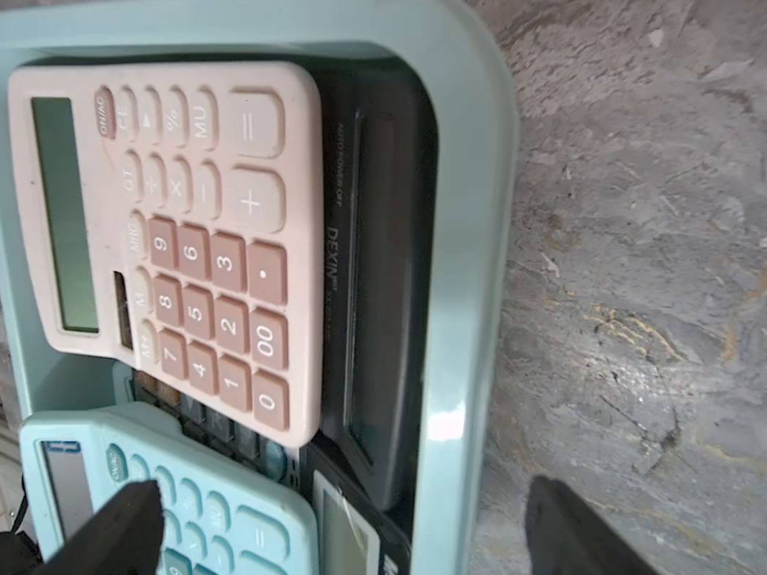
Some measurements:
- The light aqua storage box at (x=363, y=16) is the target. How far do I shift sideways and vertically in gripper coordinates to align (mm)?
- right by 2 millimeters, then up by 80 millimeters
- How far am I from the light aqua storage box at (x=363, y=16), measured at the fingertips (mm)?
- 93 millimeters
